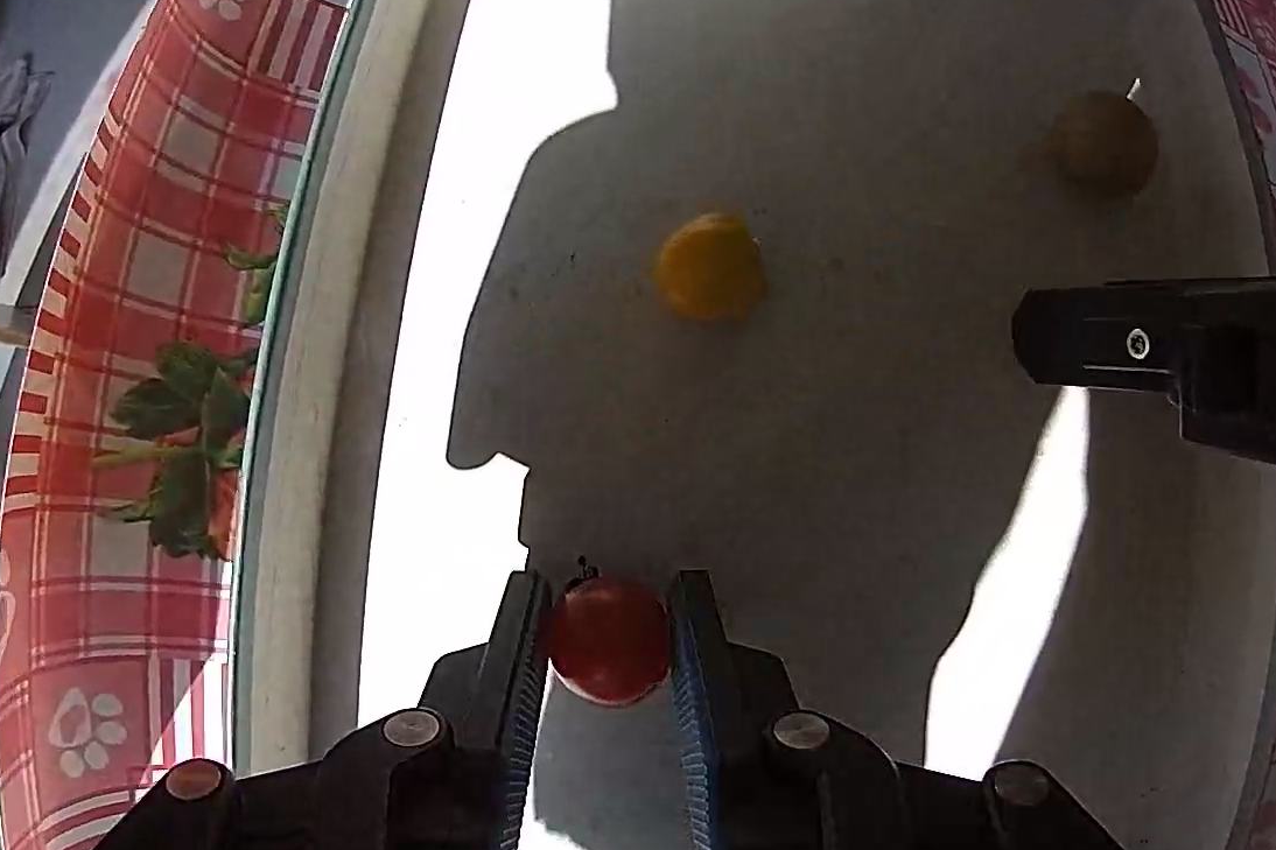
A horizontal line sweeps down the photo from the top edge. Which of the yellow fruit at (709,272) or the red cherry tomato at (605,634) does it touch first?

the yellow fruit

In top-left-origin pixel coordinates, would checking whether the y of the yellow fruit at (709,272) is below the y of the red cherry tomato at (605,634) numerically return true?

yes

